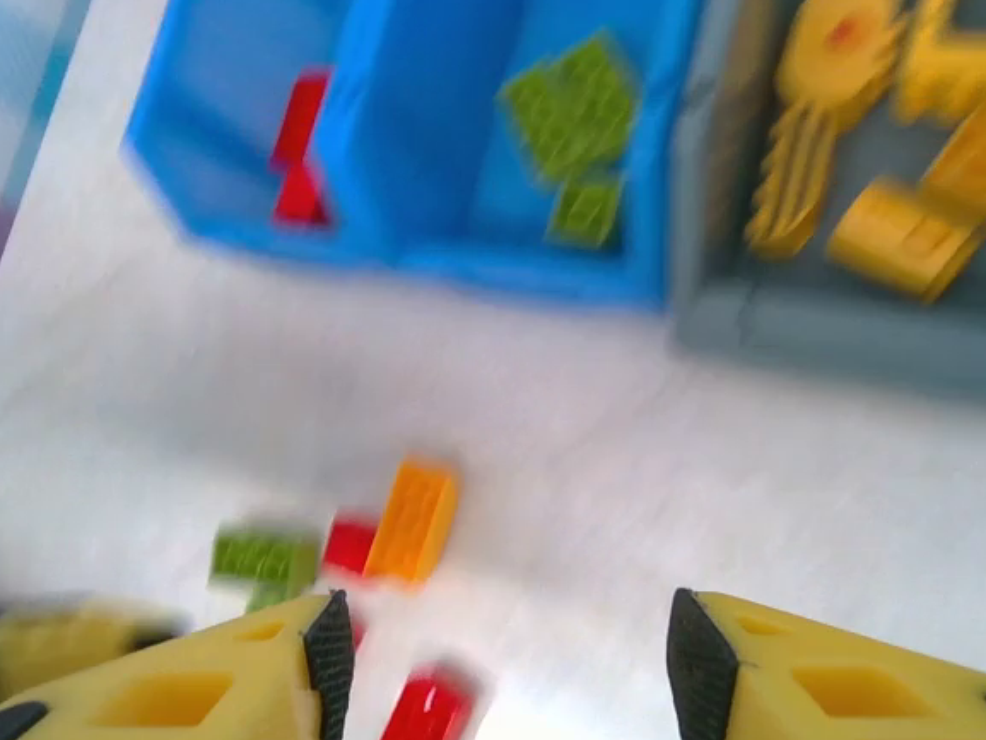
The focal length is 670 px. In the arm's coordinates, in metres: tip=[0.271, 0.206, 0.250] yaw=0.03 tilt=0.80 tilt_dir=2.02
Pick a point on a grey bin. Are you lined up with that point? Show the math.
Grey bin: at (804, 313)
Going straight down, the gripper lands at: (710, 569)
Error right in the picture ≈ 0.050 m
Error up in the picture ≈ 0.096 m
Picture right, in the arm's axes = (cos(yaw), sin(yaw)) = (cos(0.03), sin(0.03)) = (1.000, 0.030)
Picture up, in the arm's axes = (-sin(yaw), cos(yaw)) = (-0.030, 1.000)
Move = error right × picture right + error up × picture up = 0.050 × (1.000, 0.030) + 0.096 × (-0.030, 1.000) = (0.047, 0.098) m
New position = tip + move = (0.271, 0.206) + (0.047, 0.098) = (0.318, 0.304) m
Length of the move = √(0.047² + 0.098²) = 0.109 m
Lined up (within 0.02 m)? 0.109 ≥ 0.02, so no
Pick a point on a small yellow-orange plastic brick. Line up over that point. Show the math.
Small yellow-orange plastic brick: at (421, 510)
Going straight down, the gripper lands at: (710, 569)
Error right in the picture ≈ -0.142 m
Error up in the picture ≈ 0.031 m
Picture right, in the arm's axes = (cos(yaw), sin(yaw)) = (cos(0.03), sin(0.03)) = (1.000, 0.030)
Picture up, in the arm's axes = (-sin(yaw), cos(yaw)) = (-0.030, 1.000)
Move = error right × picture right + error up × picture up = -0.142 × (1.000, 0.030) + 0.031 × (-0.030, 1.000) = (-0.143, 0.027) m
New position = tip + move = (0.271, 0.206) + (-0.143, 0.027) = (0.128, 0.233) m
Length of the move = √((-0.143)² + 0.027²) = 0.146 m
Lined up before moving (within 0.02 m)? 0.146 ≥ 0.02, so no
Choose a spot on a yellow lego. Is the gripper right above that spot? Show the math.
Yellow lego: at (891, 236)
Going straight down, the gripper lands at: (710, 569)
Error right in the picture ≈ 0.087 m
Error up in the picture ≈ 0.133 m
Picture right, in the arm's axes = (cos(yaw), sin(yaw)) = (cos(0.03), sin(0.03)) = (1.000, 0.030)
Picture up, in the arm's axes = (-sin(yaw), cos(yaw)) = (-0.030, 1.000)
Move = error right × picture right + error up × picture up = 0.087 × (1.000, 0.030) + 0.133 × (-0.030, 1.000) = (0.083, 0.136) m
New position = tip + move = (0.271, 0.206) + (0.083, 0.136) = (0.354, 0.342) m
Length of the move = √(0.083² + 0.136²) = 0.159 m
Lined up (within 0.02 m)? 0.159 ≥ 0.02, so no
